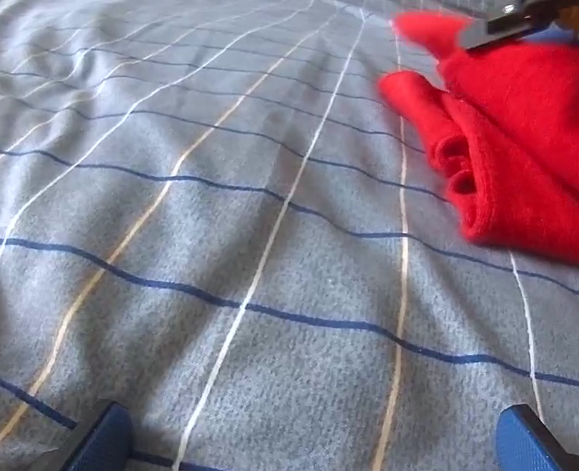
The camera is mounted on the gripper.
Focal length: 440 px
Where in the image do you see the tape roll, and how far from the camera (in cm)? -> Not in the image.
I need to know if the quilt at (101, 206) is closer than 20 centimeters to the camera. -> Yes.
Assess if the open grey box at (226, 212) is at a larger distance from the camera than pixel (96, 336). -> Can't see any open grey box.
